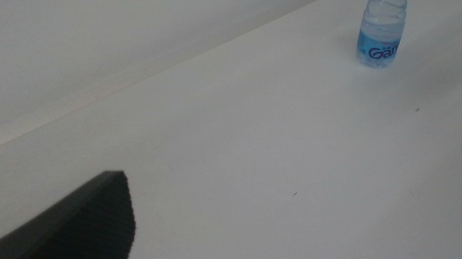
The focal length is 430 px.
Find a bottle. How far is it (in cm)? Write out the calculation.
Pixel: (383, 19)
Edges: (364, 10), (405, 21)
Size in the image = sqrt((405 - 364)^2 + (21 - 10)^2) = 42 px
Physical size ≈ 6.2 cm
Depth = focal length * physical size / size in the image = 430 * 6.2 / 42 = 63.5 cm
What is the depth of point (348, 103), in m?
0.615
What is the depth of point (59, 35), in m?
0.587
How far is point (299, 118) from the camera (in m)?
0.599
